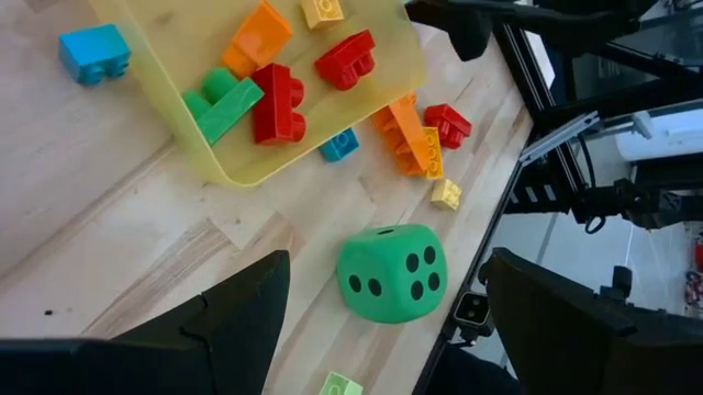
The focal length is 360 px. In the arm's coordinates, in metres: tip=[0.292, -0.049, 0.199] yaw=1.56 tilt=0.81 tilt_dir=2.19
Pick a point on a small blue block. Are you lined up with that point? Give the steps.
Small blue block: at (343, 144)
Where the gripper would land if lowered straight down: (187, 246)
Gap right in the image ≈ 0.136 m
Gap up in the image ≈ 0.097 m
Image right, in the arm's axes = (cos(yaw), sin(yaw)) = (cos(1.56), sin(1.56)) = (0.011, 1.000)
Image up, in the arm's axes = (-sin(yaw), cos(yaw)) = (-1.000, 0.011)
Move = gap right * image right + gap up * image up = 0.136 * (0.011, 1.000) + 0.097 * (-1.000, 0.011) = (-0.096, 0.137) m
Goal = tip + move = (0.292, -0.049) + (-0.096, 0.137) = (0.196, 0.088) m
Distance to move = sqrt((-0.096)^2 + 0.137^2) = 0.167 m
Lined up (within 0.02 m)? 0.167 >= 0.02, so no
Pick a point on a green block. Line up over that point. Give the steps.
Green block: at (391, 264)
Where the gripper would land if lowered straight down: (187, 246)
Gap right in the image ≈ 0.145 m
Gap up in the image ≈ -0.017 m
Image right, in the arm's axes = (cos(yaw), sin(yaw)) = (cos(1.56), sin(1.56)) = (0.011, 1.000)
Image up, in the arm's axes = (-sin(yaw), cos(yaw)) = (-1.000, 0.011)
Move = gap right * image right + gap up * image up = 0.145 * (0.011, 1.000) + (-0.017) * (-1.000, 0.011) = (0.019, 0.145) m
Goal = tip + move = (0.292, -0.049) + (0.019, 0.145) = (0.311, 0.096) m
Distance to move = sqrt(0.019^2 + 0.145^2) = 0.146 m
Lined up already (within 0.02 m)? 0.146 >= 0.02, so no
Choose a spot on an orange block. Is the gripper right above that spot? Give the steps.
Orange block: at (265, 33)
Where the gripper would land if lowered straight down: (187, 246)
Gap right in the image ≈ 0.035 m
Gap up in the image ≈ 0.162 m
Image right, in the arm's axes = (cos(yaw), sin(yaw)) = (cos(1.56), sin(1.56)) = (0.011, 1.000)
Image up, in the arm's axes = (-sin(yaw), cos(yaw)) = (-1.000, 0.011)
Move = gap right * image right + gap up * image up = 0.035 * (0.011, 1.000) + 0.162 * (-1.000, 0.011) = (-0.162, 0.037) m
Goal = tip + move = (0.292, -0.049) + (-0.162, 0.037) = (0.130, -0.012) m
Distance to move = sqrt((-0.162)^2 + 0.037^2) = 0.166 m
Lined up (within 0.02 m)? 0.166 >= 0.02, so no
